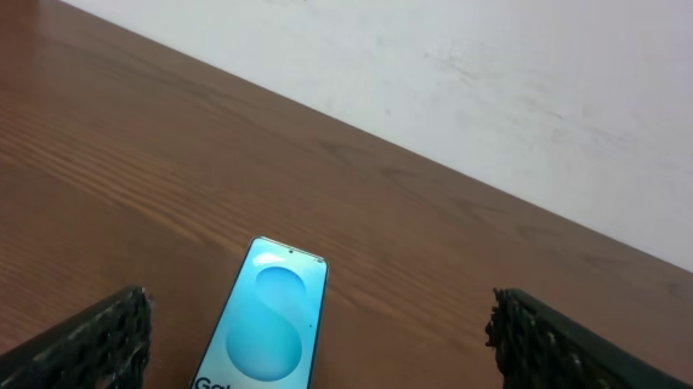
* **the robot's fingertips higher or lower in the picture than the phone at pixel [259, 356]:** higher
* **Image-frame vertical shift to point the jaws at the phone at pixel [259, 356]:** down
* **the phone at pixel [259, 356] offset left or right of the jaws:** left by 1.5 in
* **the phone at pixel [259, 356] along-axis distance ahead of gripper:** 4.0 in
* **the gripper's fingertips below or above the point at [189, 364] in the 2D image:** above
